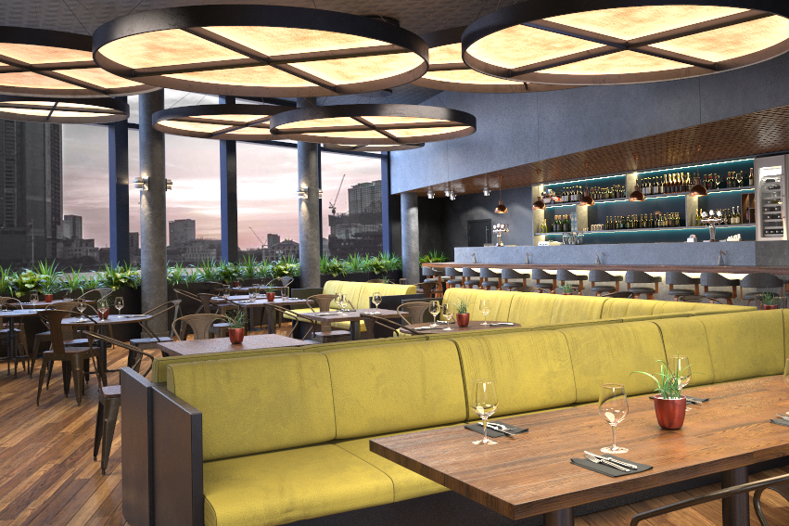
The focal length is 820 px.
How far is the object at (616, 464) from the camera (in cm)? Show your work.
Edges: (571, 458), (651, 467)
True span ~ 24.1 cm
Span in the image = sqrt((651 - 571)**2 + (467 - 458)**2) = 81 px
Depth = focal length * true span / span in the image = 820 * 24.1 / 81 = 244.0 cm
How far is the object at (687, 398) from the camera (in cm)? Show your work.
Edges: (650, 395), (706, 402)
True span ~ 23.6 cm
Span in the image = sqrt((706 - 650)**2 + (402 - 395)**2) = 56 px
Depth = focal length * true span / span in the image = 820 * 23.6 / 56 = 345.6 cm
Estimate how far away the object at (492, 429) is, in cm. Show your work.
Edges: (465, 428), (528, 430)
True span ~ 22.6 cm
Span in the image = sqrt((528 - 465)**2 + (430 - 428)**2) = 63 px
Depth = focal length * true span / span in the image = 820 * 22.6 / 63 = 294.2 cm
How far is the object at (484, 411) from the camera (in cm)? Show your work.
Edges: (486, 379), (485, 444)
True span ~ 21.9 cm
Span in the image = sqrt((486 - 485)**2 + (444 - 379)**2) = 65 px
Depth = focal length * true span / span in the image = 820 * 21.9 / 65 = 276.3 cm
